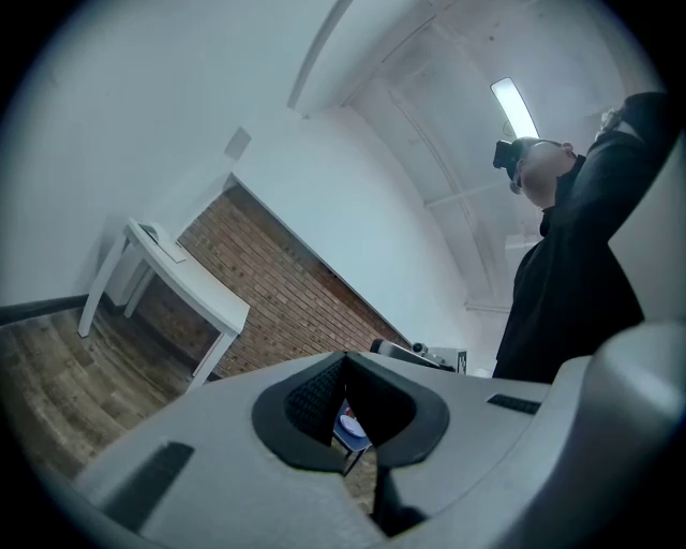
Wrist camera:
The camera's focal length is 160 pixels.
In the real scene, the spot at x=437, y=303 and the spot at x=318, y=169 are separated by 237 centimeters, point to point.
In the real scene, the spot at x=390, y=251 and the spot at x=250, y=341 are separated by 162 centimeters, point to point.
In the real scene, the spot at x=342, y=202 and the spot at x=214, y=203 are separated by 110 centimeters, point to point.
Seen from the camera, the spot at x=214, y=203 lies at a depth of 105 centimeters.
